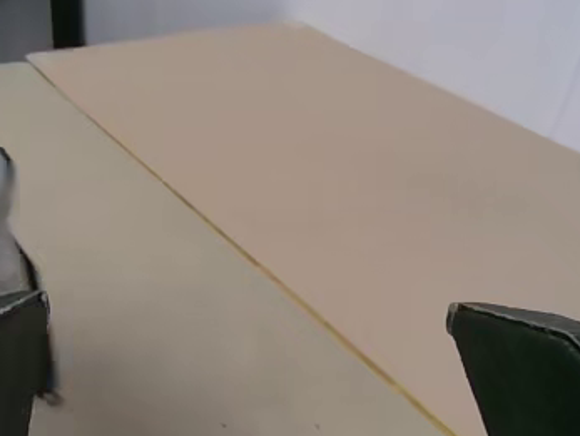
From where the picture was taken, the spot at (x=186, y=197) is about 0.513 meters away.
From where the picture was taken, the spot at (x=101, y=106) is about 0.637 meters away.
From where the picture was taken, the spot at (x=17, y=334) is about 0.084 meters away.
